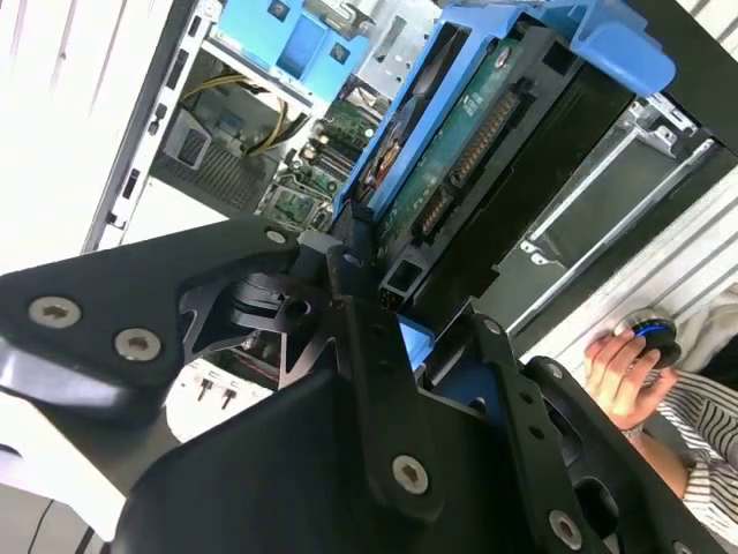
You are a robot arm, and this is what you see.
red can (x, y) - Red can not visible
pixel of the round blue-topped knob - (652, 335)
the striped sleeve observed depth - 0.836 m
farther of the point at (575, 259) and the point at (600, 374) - The point at (600, 374)
